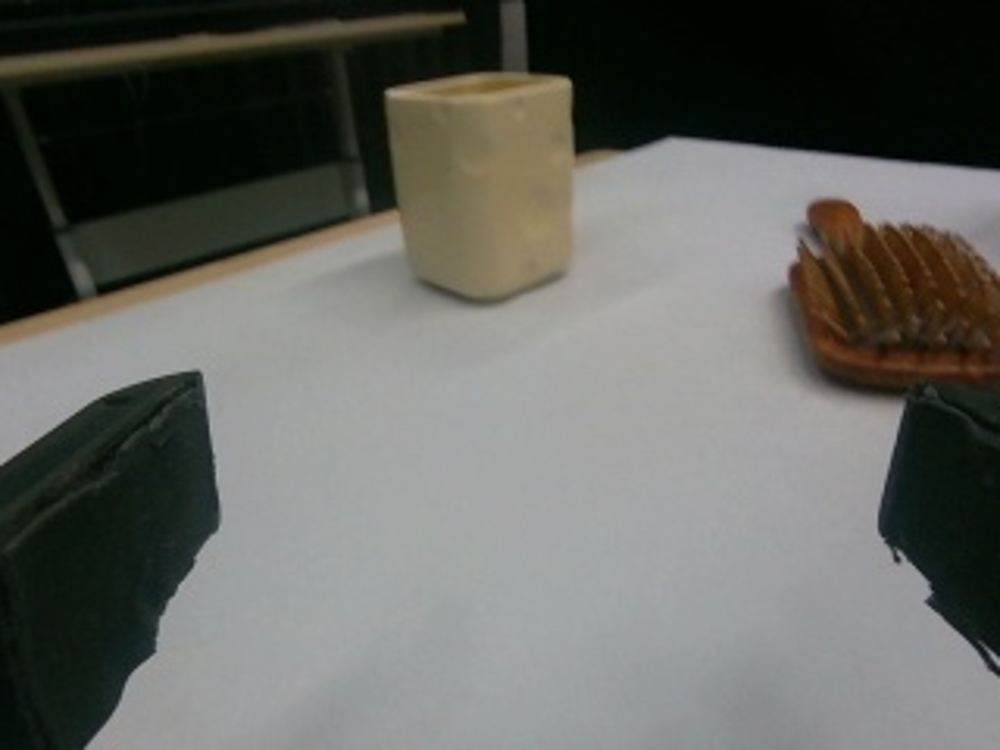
Operator: The cup — how wide is it in reality? Round it.
Robot: approximately 10cm
Operator: Given the cup and the brush, return the one closer to the camera.
Robot: the brush
